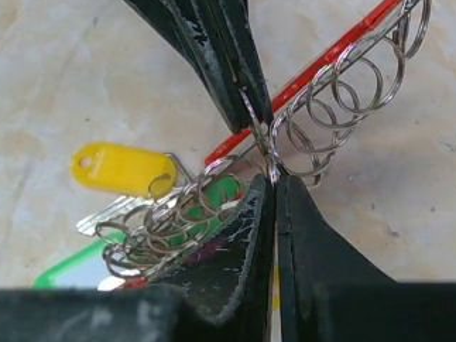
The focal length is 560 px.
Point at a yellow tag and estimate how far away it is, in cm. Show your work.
Position in the image: (120, 170)
Edge pixels: (74, 161), (174, 179)
Apparent span = √((174 − 74)² + (179 − 161)²) = 102 px
True span ≈ 4.8 cm
Depth = focal length × true span ÷ apparent span = 560 × 4.8 ÷ 102 = 26.4 cm
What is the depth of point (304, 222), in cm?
10.6
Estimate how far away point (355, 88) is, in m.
0.280
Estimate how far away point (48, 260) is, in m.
0.234
